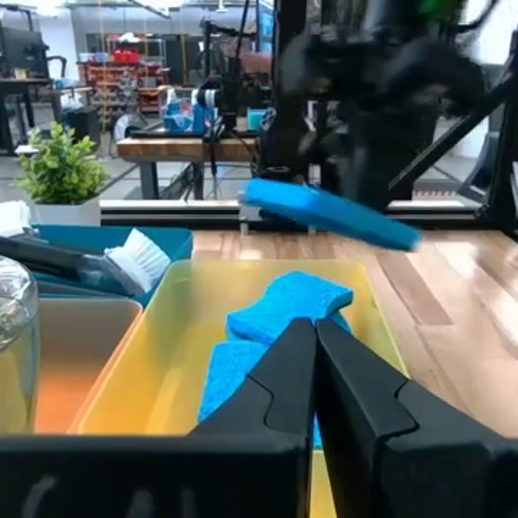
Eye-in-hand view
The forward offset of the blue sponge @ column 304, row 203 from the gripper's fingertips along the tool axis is 161 millimeters.
